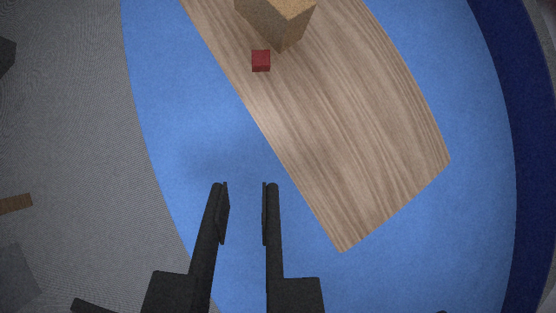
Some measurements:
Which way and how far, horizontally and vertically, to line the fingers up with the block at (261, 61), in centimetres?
Right by 0.4 cm, up by 4.4 cm
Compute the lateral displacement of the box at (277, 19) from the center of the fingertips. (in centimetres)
Right by 2.1 cm
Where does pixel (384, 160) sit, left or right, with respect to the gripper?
Right
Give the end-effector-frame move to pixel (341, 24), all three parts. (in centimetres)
Right by 11.1 cm, up by 9.1 cm, forward by 22.7 cm
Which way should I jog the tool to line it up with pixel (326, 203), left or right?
Right
